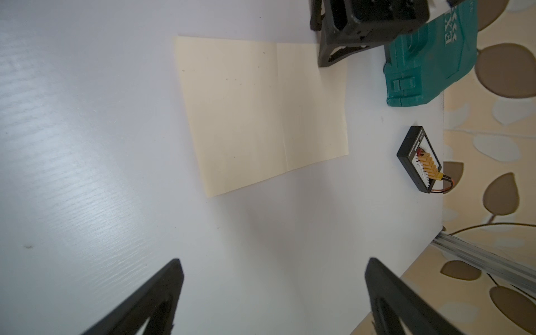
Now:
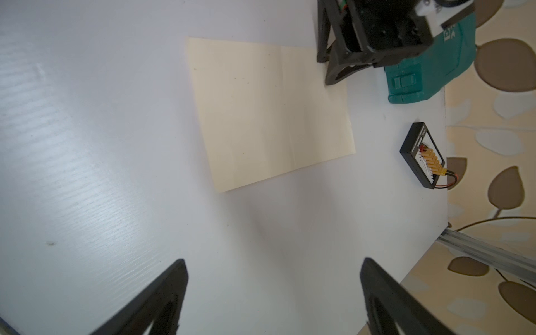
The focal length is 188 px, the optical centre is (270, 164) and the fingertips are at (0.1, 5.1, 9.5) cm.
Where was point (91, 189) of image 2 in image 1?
[73, 190]
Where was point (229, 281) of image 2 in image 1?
[224, 283]
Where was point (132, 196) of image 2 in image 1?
[117, 198]
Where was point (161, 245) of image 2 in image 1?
[149, 248]
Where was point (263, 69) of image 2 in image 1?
[257, 67]
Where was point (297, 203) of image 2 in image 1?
[291, 205]
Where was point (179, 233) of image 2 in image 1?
[169, 235]
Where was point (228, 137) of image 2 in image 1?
[219, 139]
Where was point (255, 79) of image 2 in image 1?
[248, 78]
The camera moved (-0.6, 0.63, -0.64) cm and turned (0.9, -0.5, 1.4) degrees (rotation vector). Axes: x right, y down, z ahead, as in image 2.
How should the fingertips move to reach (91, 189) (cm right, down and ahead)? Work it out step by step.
Match in image 1: (73, 190)
Lens distortion: small
Without the rotation = (73, 190) rotated by (-0.9, 0.5, -1.4) degrees = (77, 198)
Disparity in x = 77 - 91 = -14 px
Pixels from centre = 77 - 270 = -193 px
Depth = (focal length * move right - pixels from centre * move ahead) / disparity = (188 * (-0.6) - (-193) * (-0.64)) / (-14) = (-112.8 - 123.52) / (-14) = -236.32 / (-14) = 16.9 cm
Right of the camera ≈ -16.2 cm
Down from the camera ≈ 2.1 cm
From the fingertips = (right, down, depth) - fingertips = (-16.2, 2.1, 16.9) - (0.1, 5.1, 9.5) = (-16.3, -3.0, 7.4) cm
Would closing now pinch that exact spot? no
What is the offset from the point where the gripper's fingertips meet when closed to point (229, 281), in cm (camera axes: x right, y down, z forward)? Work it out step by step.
Match in image 1: (224, 283)
Lens distortion: small
Without the rotation = (224, 283) rotated by (-0.9, 0.5, -1.4) degrees = (228, 288)
Disparity in y = 288 - 281 = 7 px, too small to triangulate
Depth ≈ 23.6 cm
Right of the camera ≈ -5.1 cm
Down from the camera ≈ 13.7 cm
From the fingertips = (right, down, depth) - fingertips = (-5.1, 13.7, 23.6) - (0.1, 5.1, 9.5) = (-5.2, 8.6, 14.1) cm
Would closing now pinch that exact spot? no
